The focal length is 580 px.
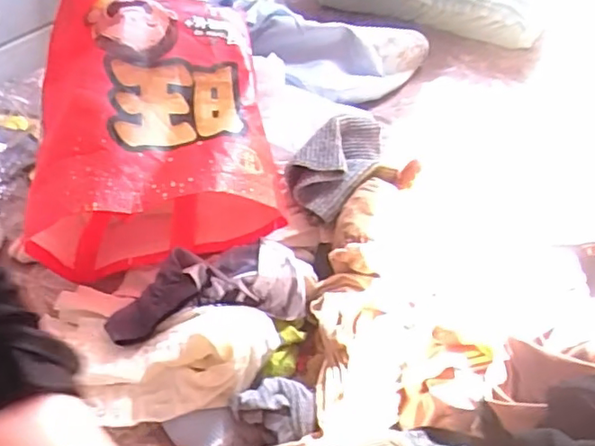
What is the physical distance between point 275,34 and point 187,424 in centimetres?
66.8

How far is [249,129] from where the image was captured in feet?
1.986

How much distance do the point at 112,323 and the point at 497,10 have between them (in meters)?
0.931

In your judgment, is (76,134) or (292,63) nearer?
(76,134)

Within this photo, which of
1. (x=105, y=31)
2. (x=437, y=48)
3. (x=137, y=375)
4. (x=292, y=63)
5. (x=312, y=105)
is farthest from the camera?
(x=437, y=48)

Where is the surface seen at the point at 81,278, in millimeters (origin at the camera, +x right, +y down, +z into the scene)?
(-234, 60, 633)

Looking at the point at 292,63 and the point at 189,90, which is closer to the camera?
the point at 189,90

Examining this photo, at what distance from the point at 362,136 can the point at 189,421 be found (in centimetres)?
40.2

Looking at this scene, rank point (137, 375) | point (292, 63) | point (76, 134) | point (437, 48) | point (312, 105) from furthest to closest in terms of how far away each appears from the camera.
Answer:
point (437, 48)
point (292, 63)
point (312, 105)
point (76, 134)
point (137, 375)

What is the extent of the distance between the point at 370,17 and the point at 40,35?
778 millimetres

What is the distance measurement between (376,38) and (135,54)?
1.714 ft

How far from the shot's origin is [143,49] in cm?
64.0

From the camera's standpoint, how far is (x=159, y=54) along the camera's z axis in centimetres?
64.4

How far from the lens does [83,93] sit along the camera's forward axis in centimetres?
60.2

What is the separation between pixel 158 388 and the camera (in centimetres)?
51.6

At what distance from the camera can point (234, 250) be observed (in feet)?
1.946

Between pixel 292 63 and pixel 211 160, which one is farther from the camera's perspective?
pixel 292 63

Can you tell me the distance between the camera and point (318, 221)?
64.0cm

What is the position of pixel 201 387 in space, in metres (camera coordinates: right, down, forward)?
(-0.083, 0.142, 0.502)

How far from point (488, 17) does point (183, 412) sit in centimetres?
95.9

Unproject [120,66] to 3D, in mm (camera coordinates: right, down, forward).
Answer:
(-191, -169, 628)

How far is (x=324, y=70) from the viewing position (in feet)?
3.187

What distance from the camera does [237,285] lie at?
0.558 meters
